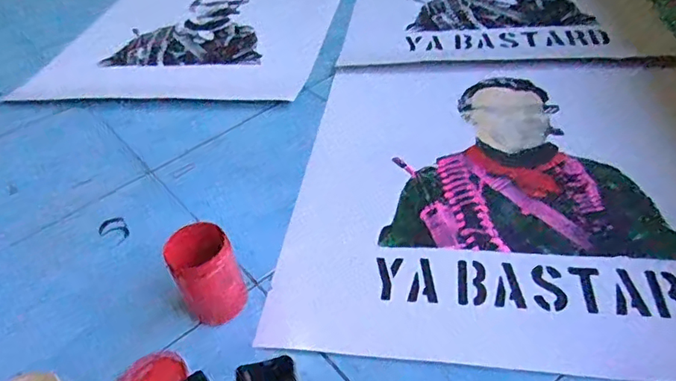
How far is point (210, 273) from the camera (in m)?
0.703
